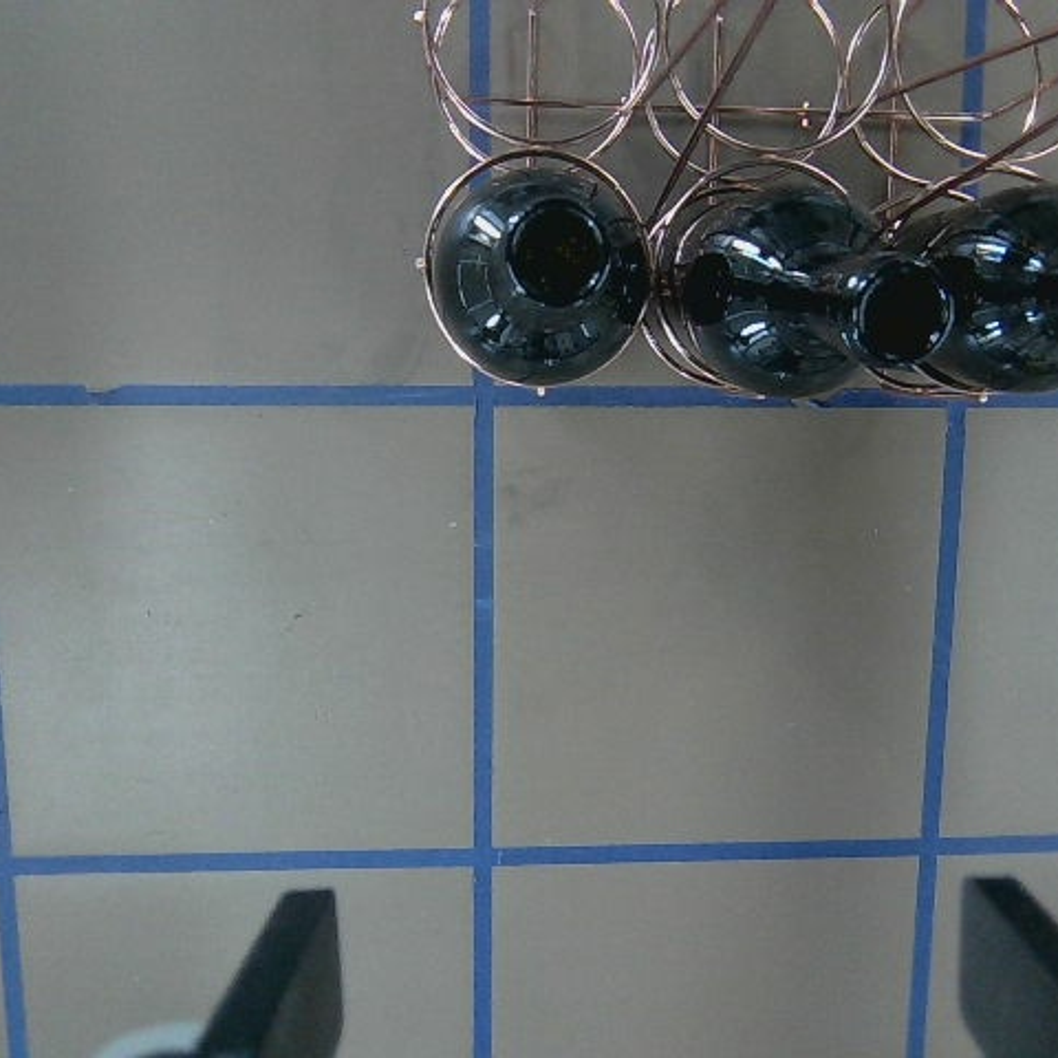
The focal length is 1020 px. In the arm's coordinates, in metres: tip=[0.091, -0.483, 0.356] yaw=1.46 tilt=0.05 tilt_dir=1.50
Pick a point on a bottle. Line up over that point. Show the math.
Bottle: at (1050, 274)
Where the gripper would land: (560, 581)
Gap right in the image ≈ 0.151 m
Gap up in the image ≈ 0.122 m
Image right, in the arm's axes = (cos(yaw), sin(yaw)) = (cos(1.46), sin(1.46)) = (0.111, 0.994)
Image up, in the arm's axes = (-sin(yaw), cos(yaw)) = (-0.994, 0.111)
Move = gap right · image right + gap up · image up = 0.151 · (0.111, 0.994) + 0.122 · (-0.994, 0.111) = (-0.105, 0.164) m
Target = tip + move = (0.091, -0.483) + (-0.105, 0.164) = (-0.014, -0.319) m
Distance to move = √((-0.105)² + 0.164²) = 0.195 m
Lined up to begin with (within 0.02 m)? 0.195 ≥ 0.02, so no
